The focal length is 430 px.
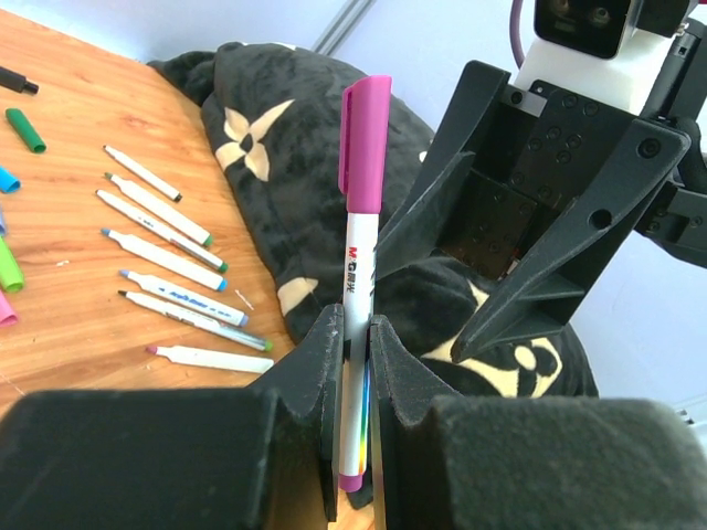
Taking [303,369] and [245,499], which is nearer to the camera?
[245,499]

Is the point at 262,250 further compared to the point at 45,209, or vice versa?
the point at 262,250

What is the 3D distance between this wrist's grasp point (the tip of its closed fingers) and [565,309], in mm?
115

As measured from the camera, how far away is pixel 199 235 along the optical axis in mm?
424

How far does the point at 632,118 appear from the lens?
18.1 centimetres

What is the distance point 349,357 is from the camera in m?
0.14

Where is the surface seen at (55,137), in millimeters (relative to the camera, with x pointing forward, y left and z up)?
(387, 277, 120)

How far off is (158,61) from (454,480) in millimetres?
757

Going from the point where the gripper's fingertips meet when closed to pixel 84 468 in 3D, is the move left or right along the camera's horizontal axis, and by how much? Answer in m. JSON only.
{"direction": "left", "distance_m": 0.019}

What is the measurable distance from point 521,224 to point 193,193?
1.249ft

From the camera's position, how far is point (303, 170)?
48.4 cm

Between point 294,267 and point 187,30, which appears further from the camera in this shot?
point 187,30

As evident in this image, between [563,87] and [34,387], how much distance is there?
32.2 centimetres

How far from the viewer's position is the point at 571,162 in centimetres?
19.7

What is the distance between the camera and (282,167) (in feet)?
1.65

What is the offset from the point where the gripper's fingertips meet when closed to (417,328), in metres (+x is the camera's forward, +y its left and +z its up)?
(0.205, -0.047, -0.030)

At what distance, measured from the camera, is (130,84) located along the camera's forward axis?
54.6cm

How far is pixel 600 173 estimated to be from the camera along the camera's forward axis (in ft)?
0.57

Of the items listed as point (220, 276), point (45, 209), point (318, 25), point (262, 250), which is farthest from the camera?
point (318, 25)

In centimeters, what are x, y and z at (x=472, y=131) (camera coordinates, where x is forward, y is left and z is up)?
(20.3, -5.3, 6.5)

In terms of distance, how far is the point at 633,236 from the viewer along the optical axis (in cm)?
64.0

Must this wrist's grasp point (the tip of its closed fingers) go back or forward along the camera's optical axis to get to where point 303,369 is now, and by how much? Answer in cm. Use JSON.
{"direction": "back", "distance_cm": 5.7}

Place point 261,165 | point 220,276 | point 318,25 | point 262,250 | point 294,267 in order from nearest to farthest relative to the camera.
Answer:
point 220,276 → point 294,267 → point 262,250 → point 261,165 → point 318,25

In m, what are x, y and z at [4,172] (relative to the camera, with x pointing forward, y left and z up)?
(0.309, 0.258, 0.070)

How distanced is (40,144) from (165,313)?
7.10 inches

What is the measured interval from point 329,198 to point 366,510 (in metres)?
0.29

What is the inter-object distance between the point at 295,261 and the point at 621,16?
351mm
